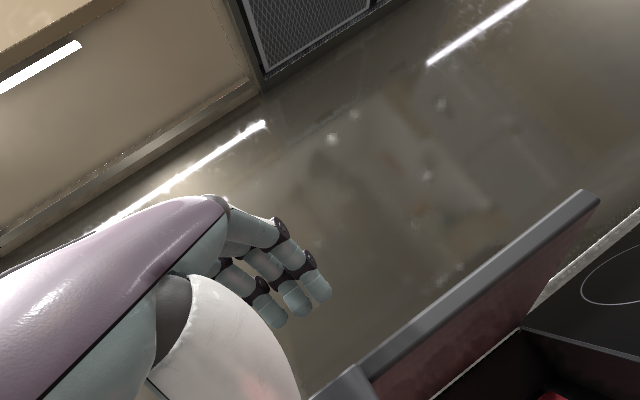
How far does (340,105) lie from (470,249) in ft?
1.251

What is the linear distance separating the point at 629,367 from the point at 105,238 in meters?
0.338

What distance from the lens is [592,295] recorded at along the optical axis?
0.430m

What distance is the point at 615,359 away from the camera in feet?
0.780

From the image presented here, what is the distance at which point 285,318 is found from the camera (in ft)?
0.654

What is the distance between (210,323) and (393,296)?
1.742 feet

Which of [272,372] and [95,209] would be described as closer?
[272,372]

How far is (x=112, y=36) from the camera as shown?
398 mm

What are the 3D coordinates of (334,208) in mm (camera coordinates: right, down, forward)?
(28, 16, 605)

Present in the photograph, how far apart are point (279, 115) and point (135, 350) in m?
0.632

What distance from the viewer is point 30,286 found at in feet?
0.189

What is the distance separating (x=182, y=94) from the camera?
54.7cm

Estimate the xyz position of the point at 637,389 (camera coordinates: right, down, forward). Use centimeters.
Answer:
(24.1, 14.4, 23.7)

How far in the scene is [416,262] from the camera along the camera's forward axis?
0.574m

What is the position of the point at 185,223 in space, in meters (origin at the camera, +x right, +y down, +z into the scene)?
(-0.041, 0.007, 0.096)

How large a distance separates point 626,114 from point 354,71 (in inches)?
21.72

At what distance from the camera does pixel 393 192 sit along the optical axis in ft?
1.992

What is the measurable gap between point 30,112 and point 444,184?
2.166 ft

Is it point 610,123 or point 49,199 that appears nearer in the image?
point 49,199

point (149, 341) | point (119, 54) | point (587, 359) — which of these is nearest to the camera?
point (149, 341)

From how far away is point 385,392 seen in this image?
187 millimetres

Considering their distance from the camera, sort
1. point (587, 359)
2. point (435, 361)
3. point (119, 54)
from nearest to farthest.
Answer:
point (435, 361), point (587, 359), point (119, 54)
